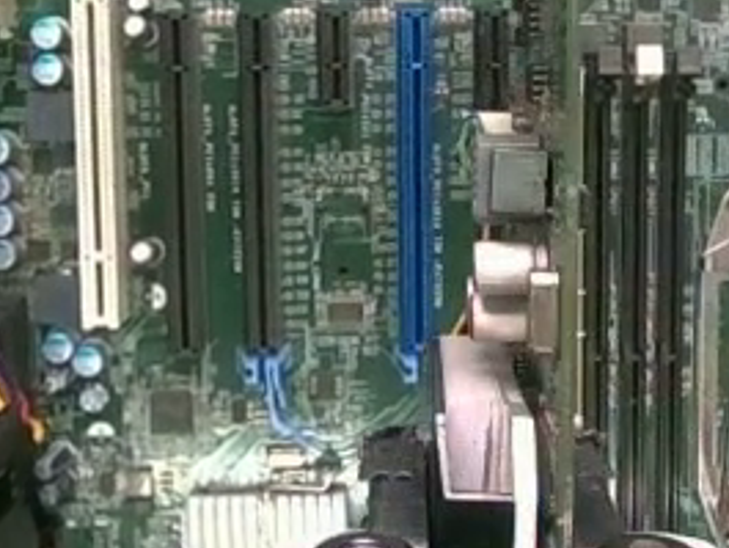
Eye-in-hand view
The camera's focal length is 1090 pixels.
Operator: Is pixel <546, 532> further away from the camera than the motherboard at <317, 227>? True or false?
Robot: False
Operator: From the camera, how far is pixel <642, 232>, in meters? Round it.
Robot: 0.29 m, roughly.
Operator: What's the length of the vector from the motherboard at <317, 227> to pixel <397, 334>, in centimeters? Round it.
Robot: Close to 4 cm.
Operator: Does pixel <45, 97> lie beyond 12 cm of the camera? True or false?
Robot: True
